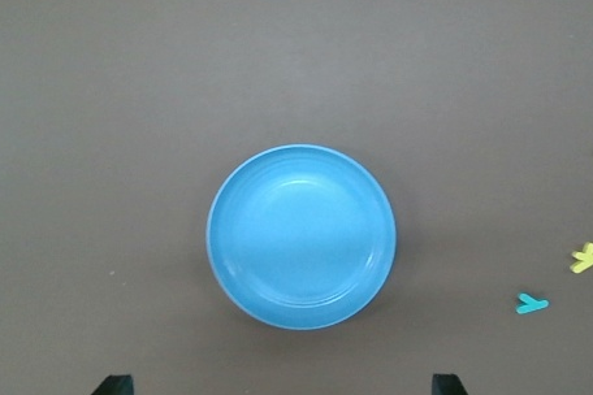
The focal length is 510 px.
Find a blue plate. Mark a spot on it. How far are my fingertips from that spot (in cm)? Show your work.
Where the fingertips would meet: pixel (284, 385), depth ≈ 16.4 cm
Blue plate: pixel (302, 228), depth ≈ 54.4 cm
Ahead = object depth - fingertip depth = 54.4 - 16.4 = 38.0 cm
Right of the fingertips ≈ -0.5 cm
Down from the fingertips ≈ -2.7 cm
Total distance = sqrt(ahead^2 + right^2 + down^2) = sqrt(38.0^2 + (-0.5)^2 + (-2.7)^2) = 38.1 cm
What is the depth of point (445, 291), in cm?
55.6
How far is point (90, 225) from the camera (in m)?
0.554
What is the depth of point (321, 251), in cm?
54.6
